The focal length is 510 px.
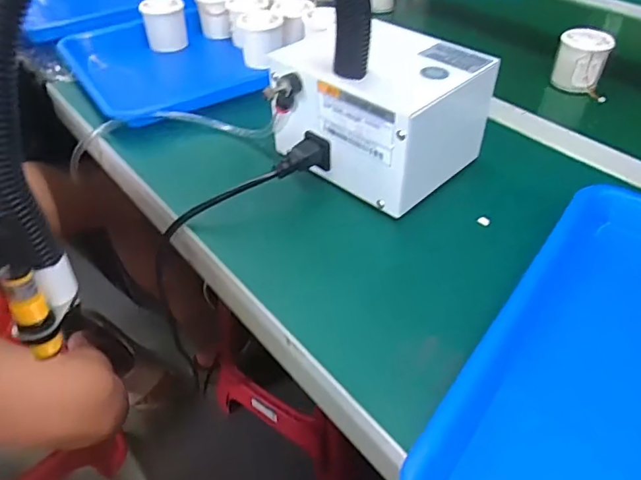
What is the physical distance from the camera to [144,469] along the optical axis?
106.9 cm

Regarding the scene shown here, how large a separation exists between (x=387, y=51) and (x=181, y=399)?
3.042 feet

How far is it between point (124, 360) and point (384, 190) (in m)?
0.871

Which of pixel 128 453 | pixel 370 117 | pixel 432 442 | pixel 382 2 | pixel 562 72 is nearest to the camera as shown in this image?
pixel 432 442

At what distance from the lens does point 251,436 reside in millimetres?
1122

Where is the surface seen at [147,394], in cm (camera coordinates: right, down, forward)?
(-37.5, 33.5, 111.2)

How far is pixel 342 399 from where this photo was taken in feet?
1.081

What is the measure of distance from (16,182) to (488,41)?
3.291 feet

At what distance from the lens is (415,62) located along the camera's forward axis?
0.437m

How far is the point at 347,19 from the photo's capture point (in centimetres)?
38.7

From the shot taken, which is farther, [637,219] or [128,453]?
[128,453]

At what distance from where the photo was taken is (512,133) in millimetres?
538

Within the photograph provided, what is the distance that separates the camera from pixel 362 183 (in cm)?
45.3

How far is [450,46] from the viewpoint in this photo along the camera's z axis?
45.7 cm

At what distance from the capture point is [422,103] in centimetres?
38.3

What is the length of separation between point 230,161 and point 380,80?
0.592ft

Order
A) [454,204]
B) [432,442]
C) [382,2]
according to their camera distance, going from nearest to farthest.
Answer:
[432,442], [454,204], [382,2]

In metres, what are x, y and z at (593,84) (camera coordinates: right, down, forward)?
(0.320, -0.183, 0.603)

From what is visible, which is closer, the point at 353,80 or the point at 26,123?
the point at 353,80

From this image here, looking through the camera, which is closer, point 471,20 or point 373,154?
point 373,154

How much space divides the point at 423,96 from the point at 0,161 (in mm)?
282

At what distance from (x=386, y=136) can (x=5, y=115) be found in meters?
0.255

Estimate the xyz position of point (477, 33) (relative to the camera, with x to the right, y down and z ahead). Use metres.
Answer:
(0.327, -0.432, 1.073)
